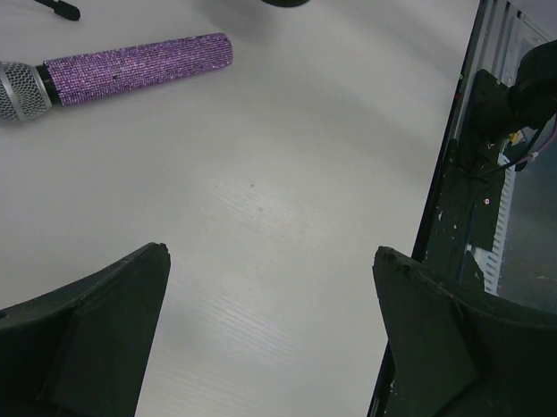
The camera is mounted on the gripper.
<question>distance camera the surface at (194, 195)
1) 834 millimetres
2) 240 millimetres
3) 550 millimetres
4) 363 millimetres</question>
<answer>4</answer>
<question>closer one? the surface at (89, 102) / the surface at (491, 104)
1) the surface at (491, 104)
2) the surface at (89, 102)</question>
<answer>2</answer>
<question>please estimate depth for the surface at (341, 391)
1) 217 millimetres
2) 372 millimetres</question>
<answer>2</answer>
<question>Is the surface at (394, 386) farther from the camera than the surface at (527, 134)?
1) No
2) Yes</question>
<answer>1</answer>
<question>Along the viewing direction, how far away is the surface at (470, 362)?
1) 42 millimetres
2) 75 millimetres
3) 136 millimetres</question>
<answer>2</answer>
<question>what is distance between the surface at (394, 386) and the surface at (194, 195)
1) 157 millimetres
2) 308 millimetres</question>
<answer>2</answer>
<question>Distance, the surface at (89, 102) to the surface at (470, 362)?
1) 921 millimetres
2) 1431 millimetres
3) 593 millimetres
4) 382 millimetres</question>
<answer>4</answer>
